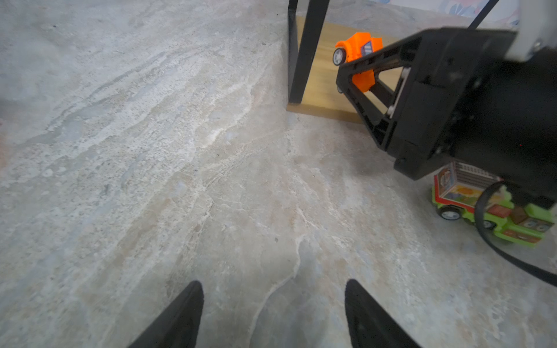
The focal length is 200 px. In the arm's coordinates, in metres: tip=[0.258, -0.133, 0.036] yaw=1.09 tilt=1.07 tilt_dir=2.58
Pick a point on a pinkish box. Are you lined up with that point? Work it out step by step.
Pinkish box: at (460, 187)
Going straight down, the gripper lands at: (266, 296)
Error right in the image ≈ 0.135 m
Error up in the image ≈ 0.060 m
Image right, in the arm's axes = (cos(yaw), sin(yaw)) = (cos(1.09), sin(1.09)) = (0.462, 0.887)
Image up, in the arm's axes = (-sin(yaw), cos(yaw)) = (-0.887, 0.462)
Move = error right × image right + error up × image up = 0.135 × (0.462, 0.887) + 0.060 × (-0.887, 0.462) = (0.009, 0.147) m
Target = tip + move = (0.258, -0.133) + (0.009, 0.147) = (0.267, 0.014) m
Length of the move = √(0.009² + 0.147²) = 0.147 m
Lined up (within 0.02 m)? 0.147 ≥ 0.02, so no
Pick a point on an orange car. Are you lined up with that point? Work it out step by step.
Orange car: at (358, 49)
Going straight down, the gripper lands at: (266, 296)
Error right in the image ≈ 0.067 m
Error up in the image ≈ 0.160 m
Image right, in the arm's axes = (cos(yaw), sin(yaw)) = (cos(1.09), sin(1.09)) = (0.462, 0.887)
Image up, in the arm's axes = (-sin(yaw), cos(yaw)) = (-0.887, 0.462)
Move = error right × image right + error up × image up = 0.067 × (0.462, 0.887) + 0.160 × (-0.887, 0.462) = (-0.111, 0.133) m
Target = tip + move = (0.258, -0.133) + (-0.111, 0.133) = (0.147, 0.000) m
Length of the move = √((-0.111)² + 0.133²) = 0.173 m
Lined up (within 0.02 m)? 0.173 ≥ 0.02, so no
